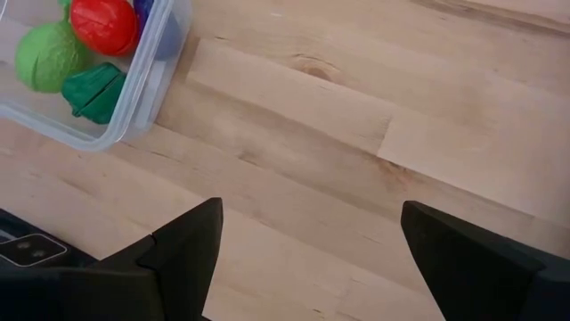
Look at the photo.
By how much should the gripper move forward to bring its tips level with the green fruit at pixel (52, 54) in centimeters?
The green fruit at pixel (52, 54): 17.6 centimetres.

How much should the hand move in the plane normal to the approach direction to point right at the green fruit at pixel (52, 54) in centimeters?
21.8 centimetres to the left and 5.6 centimetres up.

